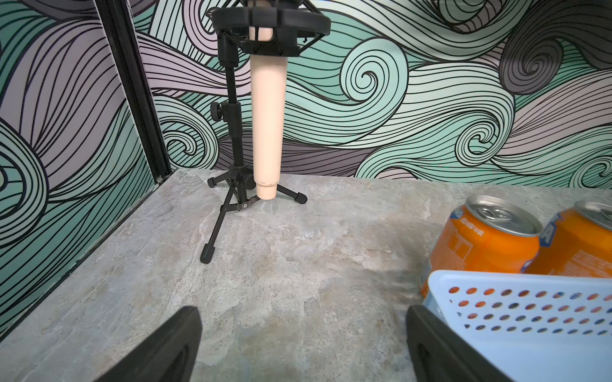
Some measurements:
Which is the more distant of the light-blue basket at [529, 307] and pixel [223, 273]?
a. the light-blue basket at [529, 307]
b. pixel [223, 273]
b
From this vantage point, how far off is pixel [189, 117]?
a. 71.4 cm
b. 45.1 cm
b
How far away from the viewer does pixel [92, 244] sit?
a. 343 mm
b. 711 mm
a
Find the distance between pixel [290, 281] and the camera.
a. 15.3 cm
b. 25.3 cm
b
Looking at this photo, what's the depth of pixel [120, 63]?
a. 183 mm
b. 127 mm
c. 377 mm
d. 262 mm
c
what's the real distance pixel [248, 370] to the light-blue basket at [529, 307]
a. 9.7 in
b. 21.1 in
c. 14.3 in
a
